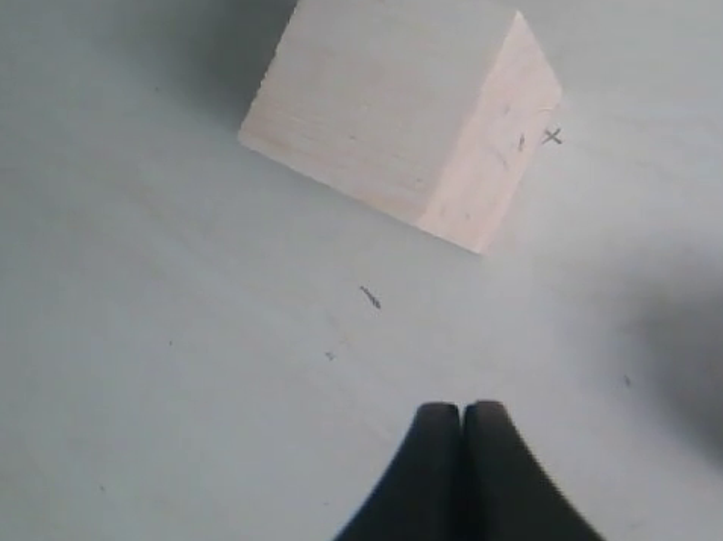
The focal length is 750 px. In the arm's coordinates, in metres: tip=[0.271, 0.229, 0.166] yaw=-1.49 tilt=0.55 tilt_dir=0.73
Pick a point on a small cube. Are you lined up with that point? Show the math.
Small cube: pixel (410, 94)
Going straight down, the gripper lands at: (612, 372)
Offset right in the image ≈ -0.058 m
Offset up in the image ≈ 0.095 m
Image right, in the arm's axes = (cos(yaw), sin(yaw)) = (cos(-1.49), sin(-1.49)) = (0.081, -0.997)
Image up, in the arm's axes = (-sin(yaw), cos(yaw)) = (0.997, 0.081)
Move = offset right × image right + offset up × image up = -0.058 × (0.081, -0.997) + 0.095 × (0.997, 0.081) = (0.090, 0.066) m
Target = tip + move = (0.271, 0.229) + (0.090, 0.066) = (0.361, 0.295) m
Length of the move = √(0.090² + 0.066²) = 0.112 m
Lined up (within 0.02 m)? 0.112 ≥ 0.02, so no
